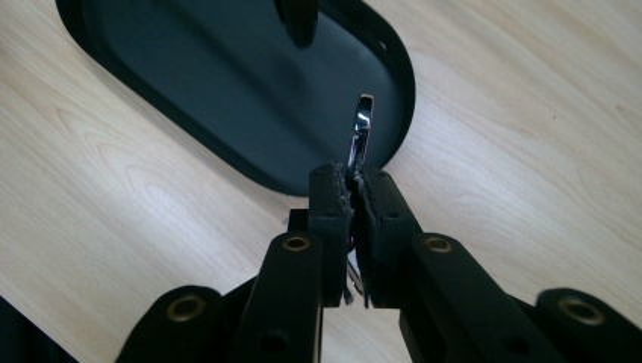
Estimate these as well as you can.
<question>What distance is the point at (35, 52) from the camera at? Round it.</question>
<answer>~27 cm</answer>
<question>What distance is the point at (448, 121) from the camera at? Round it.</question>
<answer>~27 cm</answer>
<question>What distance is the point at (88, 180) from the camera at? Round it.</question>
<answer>~26 cm</answer>
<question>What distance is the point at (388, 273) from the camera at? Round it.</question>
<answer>~8 cm</answer>
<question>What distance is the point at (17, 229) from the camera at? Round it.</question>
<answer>~26 cm</answer>
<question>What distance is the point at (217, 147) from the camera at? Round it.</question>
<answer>~26 cm</answer>
